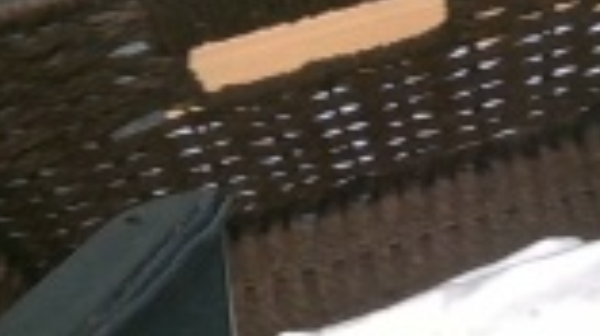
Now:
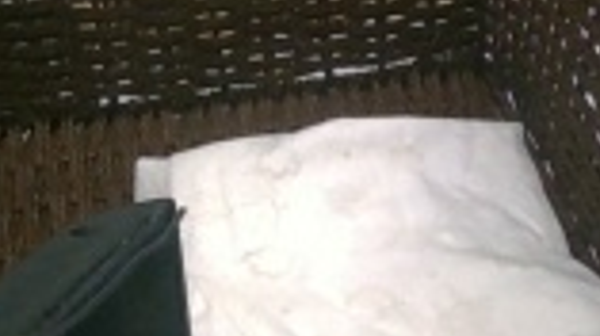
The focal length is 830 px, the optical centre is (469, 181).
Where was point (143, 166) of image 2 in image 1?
out of view
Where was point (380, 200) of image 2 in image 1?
out of view
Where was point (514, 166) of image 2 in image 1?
out of view
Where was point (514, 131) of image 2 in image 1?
out of view
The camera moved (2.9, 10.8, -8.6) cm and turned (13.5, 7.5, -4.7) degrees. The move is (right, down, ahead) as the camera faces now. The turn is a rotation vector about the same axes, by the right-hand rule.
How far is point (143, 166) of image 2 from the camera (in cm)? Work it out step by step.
Same point in image 1: out of view, so can't triangulate
Depth ≈ 31.6 cm
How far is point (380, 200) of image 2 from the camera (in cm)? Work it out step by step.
Same point in image 1: out of view, so can't triangulate
Depth ≈ 31.3 cm
